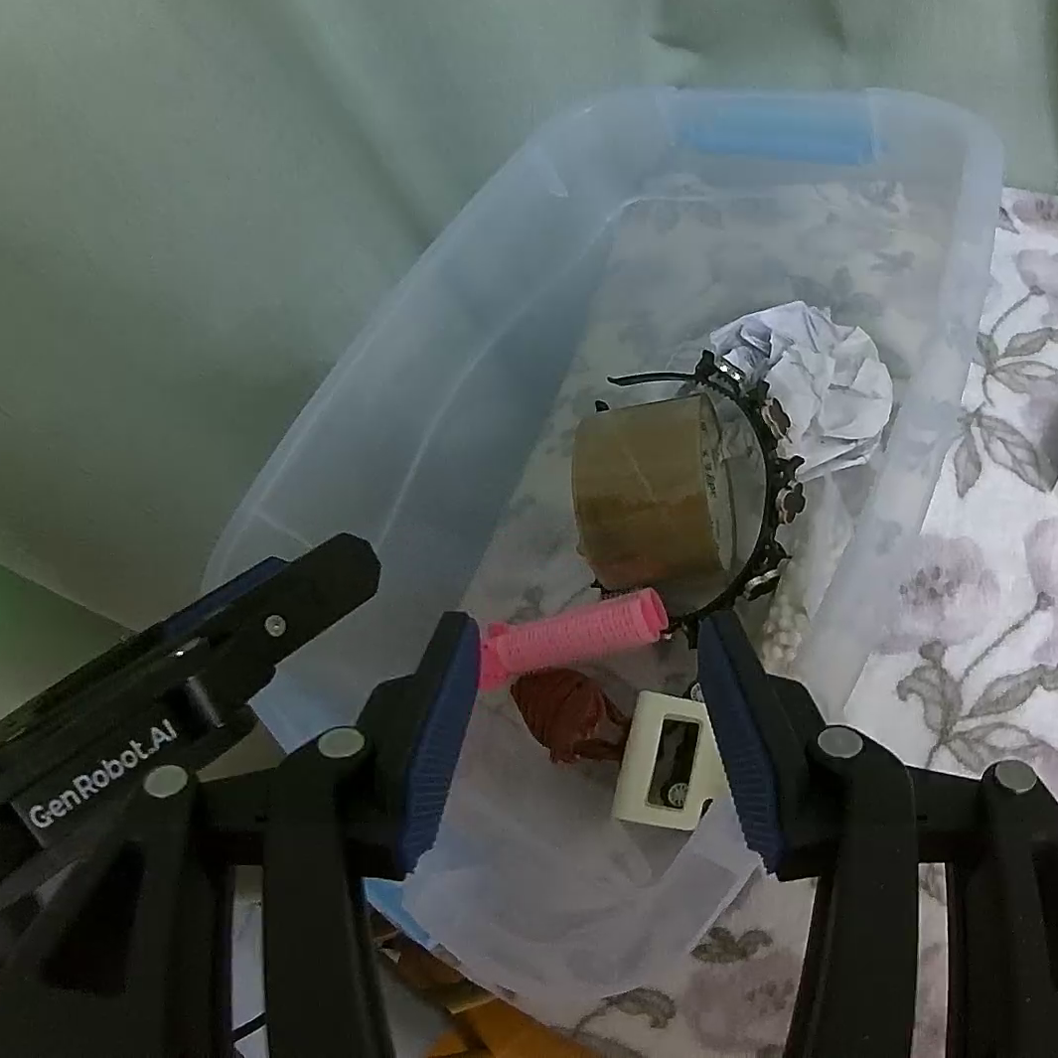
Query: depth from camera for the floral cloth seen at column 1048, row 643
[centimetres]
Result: 20.6 centimetres or so.
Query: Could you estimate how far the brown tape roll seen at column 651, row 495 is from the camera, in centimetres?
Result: Close to 24.2 centimetres.
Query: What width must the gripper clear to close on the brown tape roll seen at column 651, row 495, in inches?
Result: Approximately 2.5 inches.
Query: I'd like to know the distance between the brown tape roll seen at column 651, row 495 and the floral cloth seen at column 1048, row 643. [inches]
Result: The distance is about 7.7 inches.
